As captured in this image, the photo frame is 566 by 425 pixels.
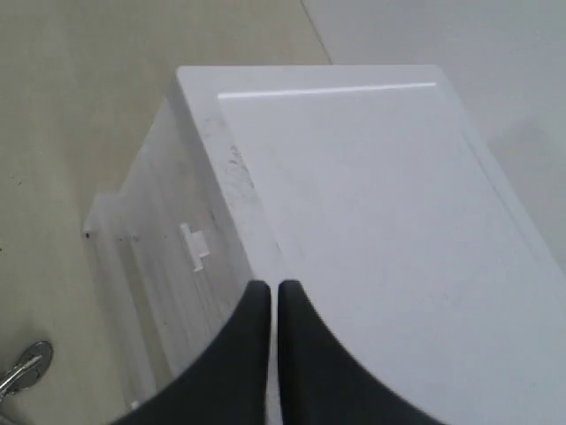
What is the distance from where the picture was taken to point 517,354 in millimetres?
268

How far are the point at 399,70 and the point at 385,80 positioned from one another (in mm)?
21

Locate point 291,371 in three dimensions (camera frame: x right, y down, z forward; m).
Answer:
(0.002, 0.031, 0.075)

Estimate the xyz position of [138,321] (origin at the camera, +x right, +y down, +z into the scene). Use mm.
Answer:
(-128, 116, 392)

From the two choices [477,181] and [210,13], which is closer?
[477,181]

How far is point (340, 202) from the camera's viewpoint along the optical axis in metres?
0.251

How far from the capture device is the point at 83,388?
1.153 feet

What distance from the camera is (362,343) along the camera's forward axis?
216mm

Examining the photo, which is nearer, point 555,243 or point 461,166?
point 461,166

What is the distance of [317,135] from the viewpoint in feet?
0.868

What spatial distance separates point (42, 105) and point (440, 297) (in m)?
0.402

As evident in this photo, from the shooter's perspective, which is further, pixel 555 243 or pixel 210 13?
pixel 210 13

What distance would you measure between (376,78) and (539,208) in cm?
29.0

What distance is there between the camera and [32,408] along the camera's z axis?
0.330m

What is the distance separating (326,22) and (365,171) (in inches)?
19.78

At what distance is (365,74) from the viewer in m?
0.311

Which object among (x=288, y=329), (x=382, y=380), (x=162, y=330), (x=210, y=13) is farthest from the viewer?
(x=210, y=13)

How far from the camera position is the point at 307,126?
10.38 inches

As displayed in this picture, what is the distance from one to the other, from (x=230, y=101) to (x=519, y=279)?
229 mm

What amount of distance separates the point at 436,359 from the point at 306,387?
7.65 inches

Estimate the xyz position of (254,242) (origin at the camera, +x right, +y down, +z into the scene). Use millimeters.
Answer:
(-14, 24, 212)

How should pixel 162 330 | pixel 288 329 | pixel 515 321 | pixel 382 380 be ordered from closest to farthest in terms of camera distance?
pixel 288 329 < pixel 382 380 < pixel 515 321 < pixel 162 330

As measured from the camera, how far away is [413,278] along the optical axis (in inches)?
9.99
